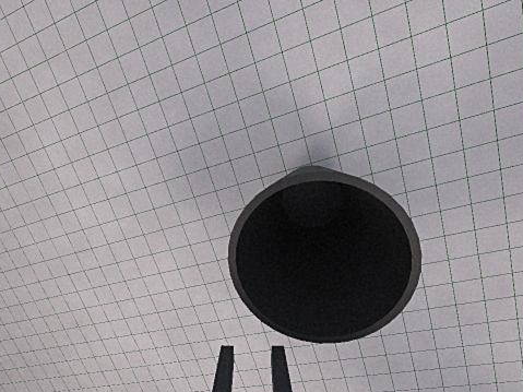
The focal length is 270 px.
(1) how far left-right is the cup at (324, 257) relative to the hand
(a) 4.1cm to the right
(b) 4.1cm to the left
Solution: a
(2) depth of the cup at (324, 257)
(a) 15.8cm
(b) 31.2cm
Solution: a
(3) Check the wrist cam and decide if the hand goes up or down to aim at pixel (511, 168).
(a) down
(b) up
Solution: b
